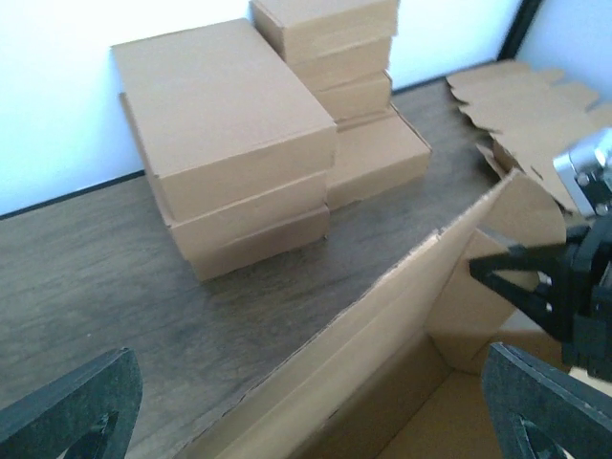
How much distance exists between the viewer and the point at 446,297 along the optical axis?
33.1 cm

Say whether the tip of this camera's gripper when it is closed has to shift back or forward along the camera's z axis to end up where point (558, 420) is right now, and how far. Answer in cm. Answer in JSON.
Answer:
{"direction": "back", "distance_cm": 2.7}

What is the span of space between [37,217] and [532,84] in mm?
885

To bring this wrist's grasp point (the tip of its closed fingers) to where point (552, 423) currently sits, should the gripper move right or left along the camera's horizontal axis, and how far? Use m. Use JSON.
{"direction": "right", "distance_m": 0.045}

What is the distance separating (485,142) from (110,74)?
1.921 feet

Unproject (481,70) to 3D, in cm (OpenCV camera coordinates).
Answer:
(35.1, -33.2, 75.8)

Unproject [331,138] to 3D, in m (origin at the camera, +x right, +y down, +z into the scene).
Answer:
(0.022, -0.098, 0.389)

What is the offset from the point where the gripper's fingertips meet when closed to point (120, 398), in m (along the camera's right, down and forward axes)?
(-0.045, 0.004, -0.009)

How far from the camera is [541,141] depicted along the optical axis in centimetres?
62.6

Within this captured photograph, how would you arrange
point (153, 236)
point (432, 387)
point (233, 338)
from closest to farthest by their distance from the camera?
point (432, 387) < point (233, 338) < point (153, 236)

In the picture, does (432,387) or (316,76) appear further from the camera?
(316,76)

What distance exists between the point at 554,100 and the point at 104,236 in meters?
0.800

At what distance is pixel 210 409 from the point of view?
391 mm

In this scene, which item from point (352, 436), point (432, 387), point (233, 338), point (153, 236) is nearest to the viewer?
point (352, 436)

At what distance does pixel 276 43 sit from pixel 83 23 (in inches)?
8.98

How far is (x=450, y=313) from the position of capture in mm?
338

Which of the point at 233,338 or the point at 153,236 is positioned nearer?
the point at 233,338

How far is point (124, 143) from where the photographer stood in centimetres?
56.9

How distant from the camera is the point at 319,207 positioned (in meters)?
0.470

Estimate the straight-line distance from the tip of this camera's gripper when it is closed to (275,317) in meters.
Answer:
0.365

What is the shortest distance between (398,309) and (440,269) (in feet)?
0.142

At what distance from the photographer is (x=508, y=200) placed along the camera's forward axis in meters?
0.240

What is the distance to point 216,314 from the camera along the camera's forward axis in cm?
45.4

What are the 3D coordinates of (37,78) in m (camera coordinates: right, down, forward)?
(-0.333, -0.188, 0.453)

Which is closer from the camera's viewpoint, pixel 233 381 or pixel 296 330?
pixel 233 381

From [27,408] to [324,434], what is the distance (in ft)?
1.067

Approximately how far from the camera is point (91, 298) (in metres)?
0.464
